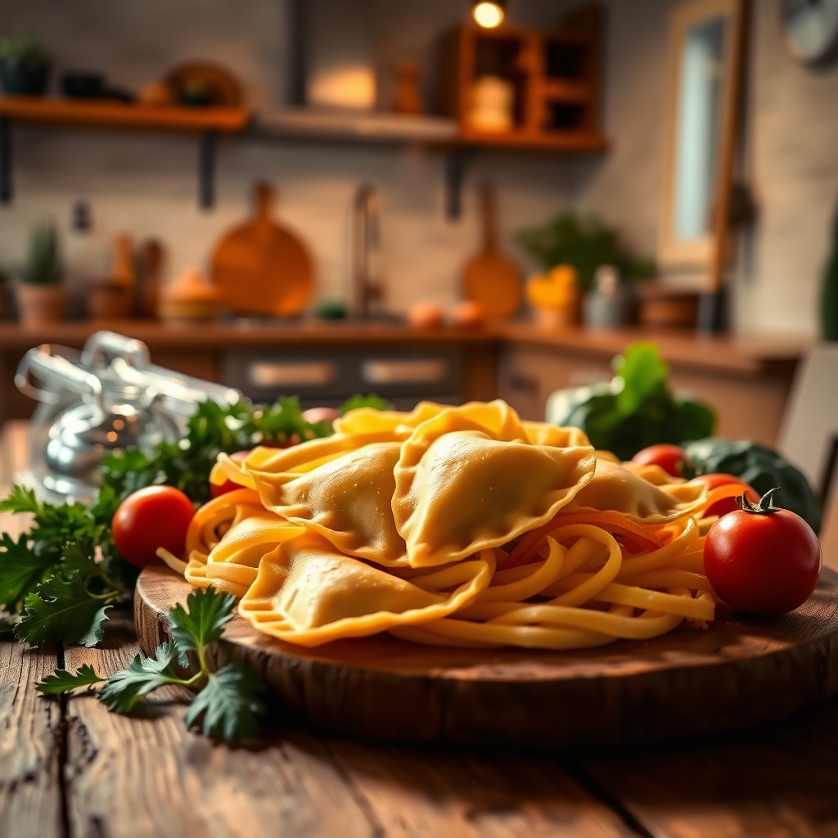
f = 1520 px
Q: The red cherry tomato near (763, 560) — how wide is it in reality?
[A] 4.0cm
[B] 9.7cm
[C] 15.1cm
[D] 6.2cm
A: [A]
Q: In this picture, how far from the camera is the green leafy vegetable near (146, 674)?
[A] 25.2cm
[B] 6.4cm
[C] 50.1cm
[D] 12.7cm
A: [C]
Q: how long the ravioli near (344, 594) is?
[A] 72.5cm
[B] 34.8cm
[C] 16.7cm
[D] 8.0cm
A: [D]
